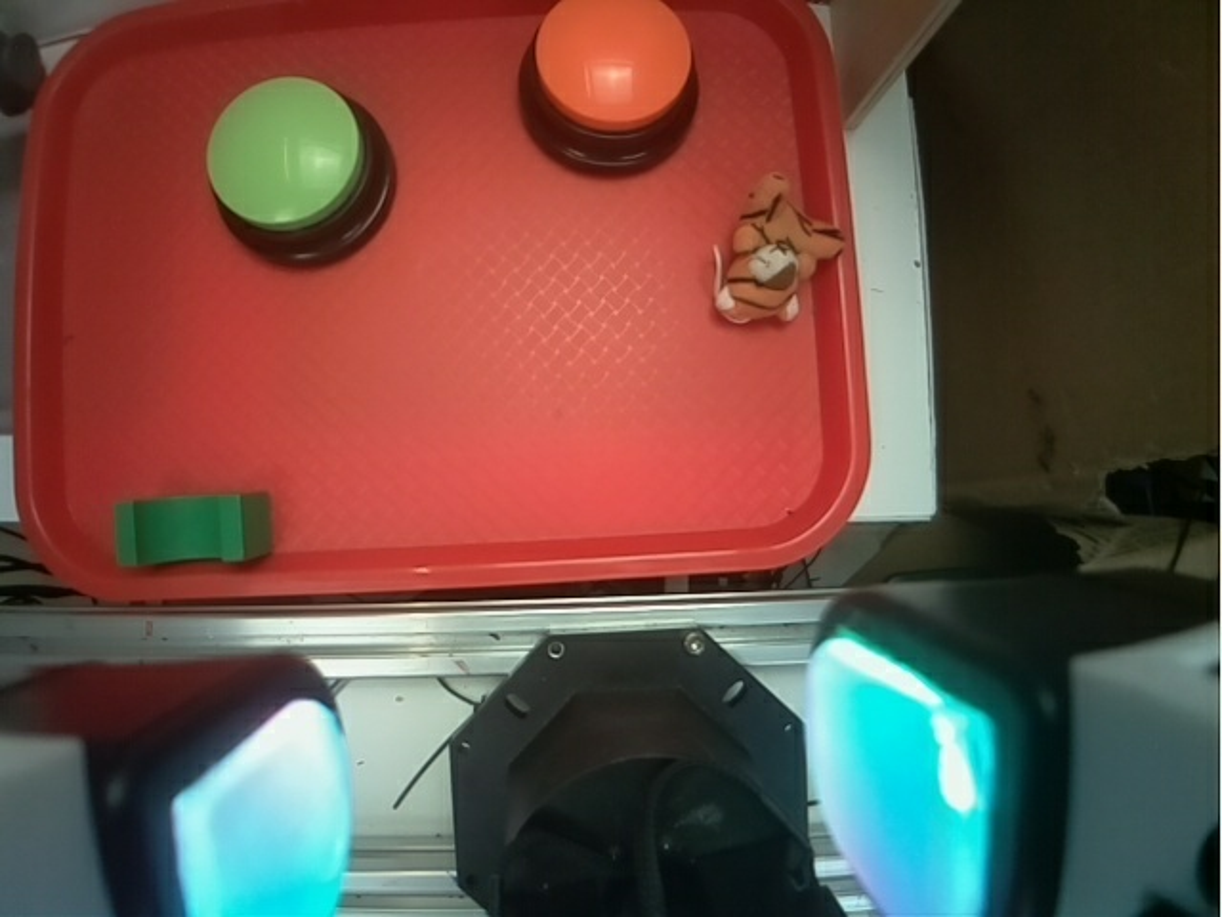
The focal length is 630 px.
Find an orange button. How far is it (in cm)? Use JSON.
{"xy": [613, 58], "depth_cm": 27.4}
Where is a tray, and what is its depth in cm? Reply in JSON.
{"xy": [506, 396], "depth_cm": 30.6}
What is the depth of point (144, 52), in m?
0.309
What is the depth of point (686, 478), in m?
0.307
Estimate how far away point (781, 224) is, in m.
0.281
